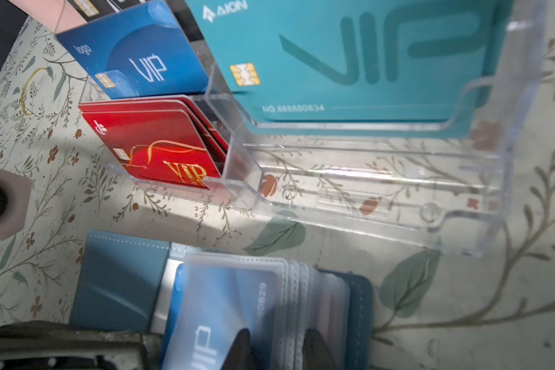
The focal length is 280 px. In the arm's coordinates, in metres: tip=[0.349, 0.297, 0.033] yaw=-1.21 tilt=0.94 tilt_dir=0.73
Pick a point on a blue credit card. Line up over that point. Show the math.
Blue credit card: at (133, 49)
Going straight down, the gripper lands at: (277, 346)
Offset right in the picture ≈ -0.053 m
Offset up in the picture ≈ 0.114 m
Picture right, in the arm's axes = (cos(yaw), sin(yaw)) = (cos(-1.21), sin(-1.21)) = (0.353, -0.936)
Picture up, in the arm's axes = (-sin(yaw), cos(yaw)) = (0.936, 0.353)
Move = offset right × picture right + offset up × picture up = -0.053 × (0.353, -0.936) + 0.114 × (0.936, 0.353) = (0.088, 0.090) m
Target = tip + move = (0.349, 0.297) + (0.088, 0.090) = (0.437, 0.387) m
Distance to move = √(0.088² + 0.090²) = 0.126 m
Lined up before the move (within 0.02 m)? 0.126 ≥ 0.02, so no
